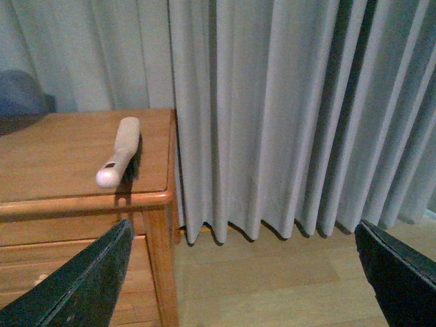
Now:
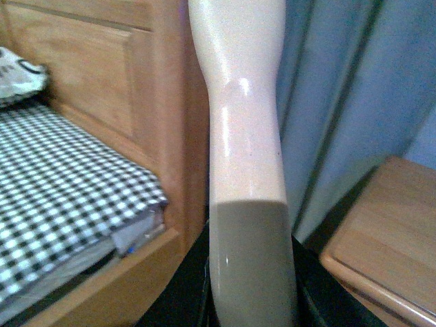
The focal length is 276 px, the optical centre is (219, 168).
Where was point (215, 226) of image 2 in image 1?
moved
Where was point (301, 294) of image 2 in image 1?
on the gripper
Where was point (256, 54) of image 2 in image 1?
out of view
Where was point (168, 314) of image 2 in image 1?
on the gripper
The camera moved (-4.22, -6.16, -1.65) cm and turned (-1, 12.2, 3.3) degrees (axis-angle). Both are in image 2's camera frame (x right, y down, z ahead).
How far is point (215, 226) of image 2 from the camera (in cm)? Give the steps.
In image 1: it moved, so can't triangulate
Depth by eye ~ 7.6 cm
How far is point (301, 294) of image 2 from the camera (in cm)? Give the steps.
In image 1: it moves with the camera, so can't triangulate
Depth by eye ~ 6.8 cm
